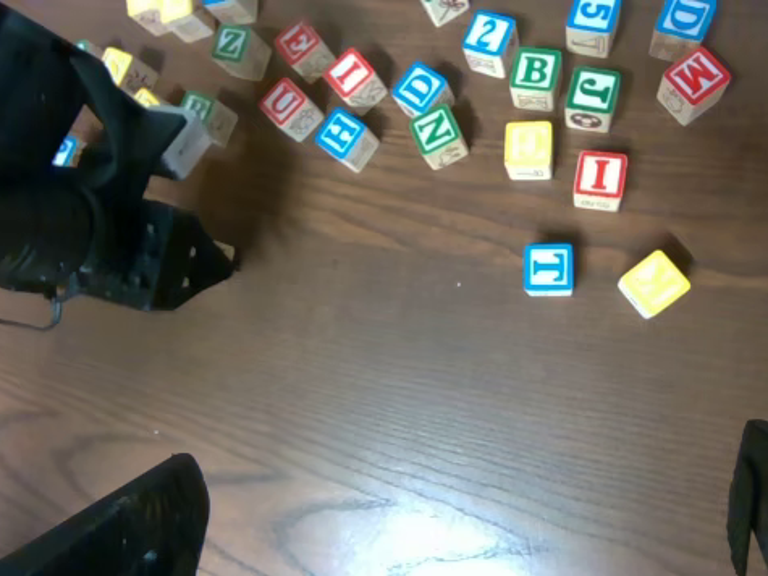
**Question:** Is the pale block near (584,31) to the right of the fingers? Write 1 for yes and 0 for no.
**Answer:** 1

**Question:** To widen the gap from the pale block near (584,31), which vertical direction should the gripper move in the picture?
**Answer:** down

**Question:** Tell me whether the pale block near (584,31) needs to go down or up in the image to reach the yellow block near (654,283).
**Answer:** down

